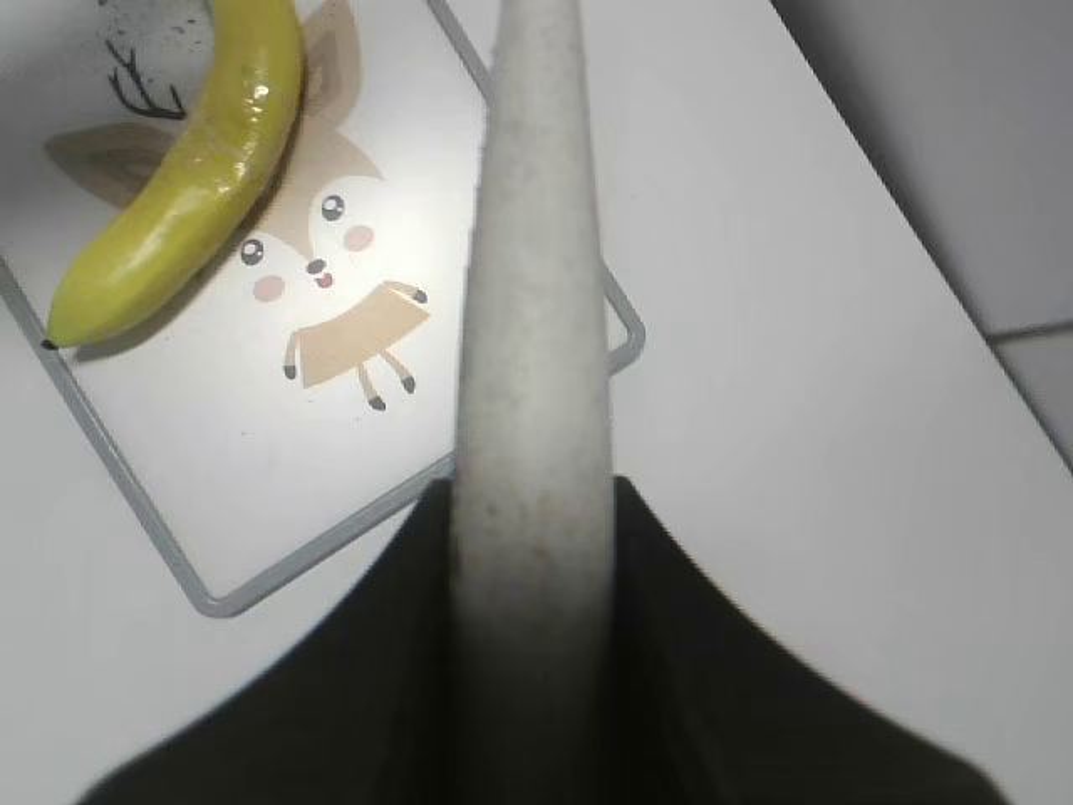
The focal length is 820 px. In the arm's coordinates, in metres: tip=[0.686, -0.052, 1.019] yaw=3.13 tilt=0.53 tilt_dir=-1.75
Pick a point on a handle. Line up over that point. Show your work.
Handle: at (528, 336)
Going straight down, the gripper lands at: (531, 544)
Gap right in the image ≈ -0.003 m
Gap up in the image ≈ 0.027 m
Image right, in the arm's axes = (cos(yaw), sin(yaw)) = (cos(3.13), sin(3.13)) = (-1.000, 0.012)
Image up, in the arm's axes = (-sin(yaw), cos(yaw)) = (-0.012, -1.000)
Move = gap right × image right + gap up × image up = -0.003 × (-1.000, 0.012) + 0.027 × (-0.012, -1.000) = (0.003, -0.027) m
New position = tip + move = (0.686, -0.052) + (0.003, -0.027) = (0.689, -0.079) m
Distance to move = √(0.003² + (-0.027)²) = 0.027 m
Lined up before moving (within 0.02 m)? 0.027 ≥ 0.02, so no
